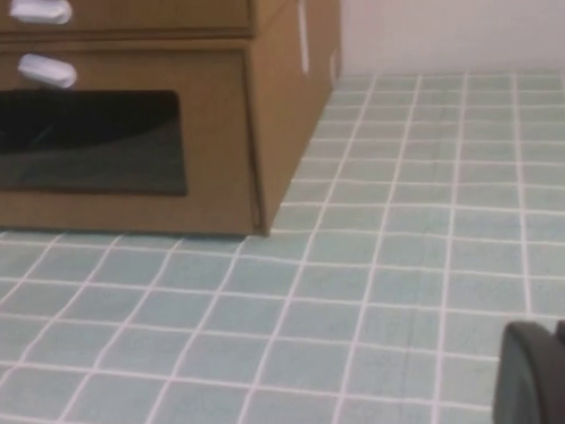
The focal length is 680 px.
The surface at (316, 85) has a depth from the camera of 66 cm.
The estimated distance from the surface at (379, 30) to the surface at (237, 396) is 54 cm.
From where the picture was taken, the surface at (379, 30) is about 79 cm away.
